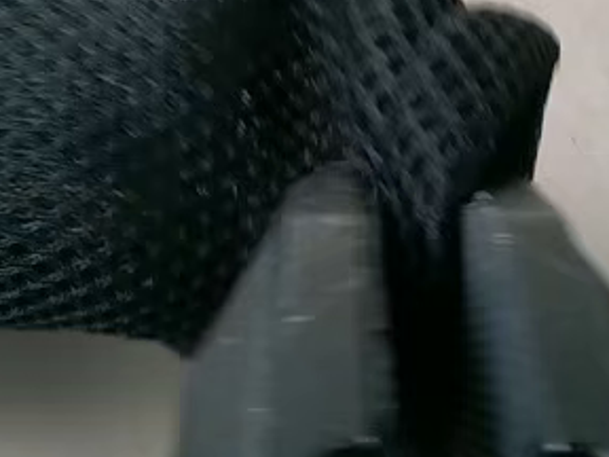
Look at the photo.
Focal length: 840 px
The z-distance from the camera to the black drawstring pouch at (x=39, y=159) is 10 centimeters.
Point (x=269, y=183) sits 10 centimeters from the camera.
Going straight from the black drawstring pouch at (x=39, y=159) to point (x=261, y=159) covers 3 centimeters.
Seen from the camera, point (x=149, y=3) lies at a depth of 10 centimeters.
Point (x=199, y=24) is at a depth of 10 centimeters.
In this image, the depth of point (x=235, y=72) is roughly 10 centimeters.
